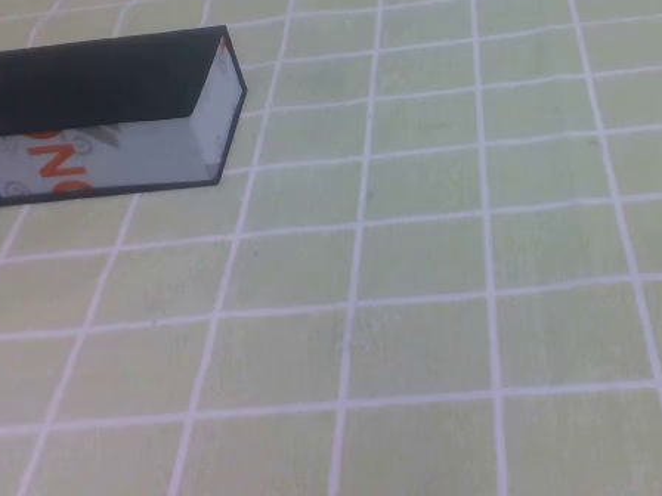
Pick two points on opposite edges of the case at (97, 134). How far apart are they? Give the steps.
True size ≈ 7.0 cm
Opposite edges: (88, 42), (104, 196)
Size in the image = √((104 − 88)² + (196 − 42)²) = 155 px
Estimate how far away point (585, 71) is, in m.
0.387
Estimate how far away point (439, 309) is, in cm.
30.6
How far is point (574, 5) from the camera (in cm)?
42.4
